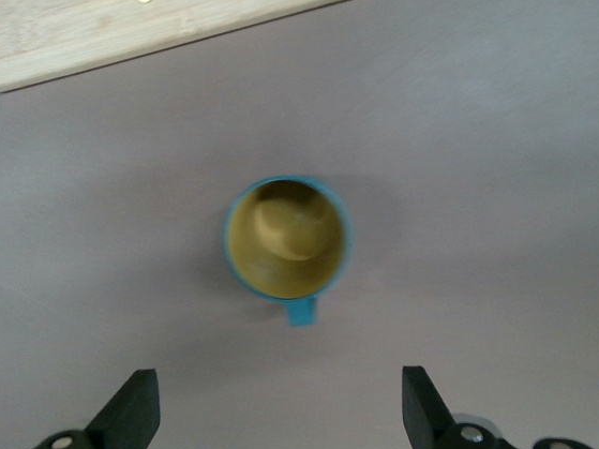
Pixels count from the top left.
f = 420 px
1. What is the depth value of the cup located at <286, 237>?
Its depth is about 13.9 inches.
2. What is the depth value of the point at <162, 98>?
Its depth is about 13.7 inches.
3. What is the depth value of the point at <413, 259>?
Its depth is about 13.8 inches.
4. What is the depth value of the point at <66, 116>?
Its depth is about 14.1 inches.
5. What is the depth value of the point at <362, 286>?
Its depth is about 14.0 inches.
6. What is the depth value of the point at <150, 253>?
Its depth is about 14.4 inches.
